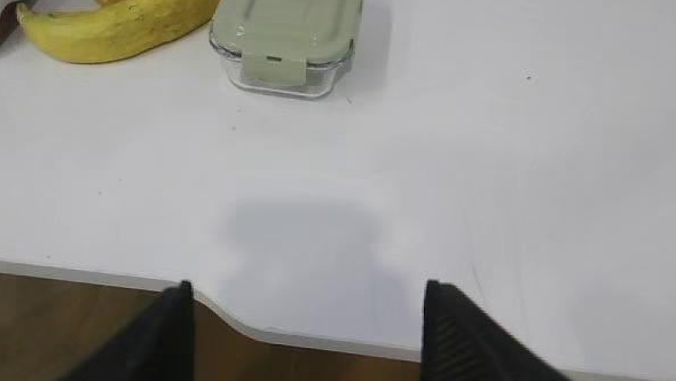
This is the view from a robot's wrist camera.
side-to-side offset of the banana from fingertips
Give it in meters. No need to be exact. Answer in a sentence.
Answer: The left-right offset of the banana with respect to the end effector is 0.13 meters left.
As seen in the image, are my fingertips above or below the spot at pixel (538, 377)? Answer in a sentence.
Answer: The fingertips appear above the spot at pixel (538, 377) in the image.
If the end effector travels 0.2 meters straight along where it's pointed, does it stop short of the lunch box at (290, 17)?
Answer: yes
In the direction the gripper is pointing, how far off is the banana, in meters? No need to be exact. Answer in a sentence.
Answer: Looking down the gripper's axis, the fingertips are behind the banana by 0.36 meters.
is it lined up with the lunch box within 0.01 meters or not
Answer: no
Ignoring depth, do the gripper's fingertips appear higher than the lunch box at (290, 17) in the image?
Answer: No.
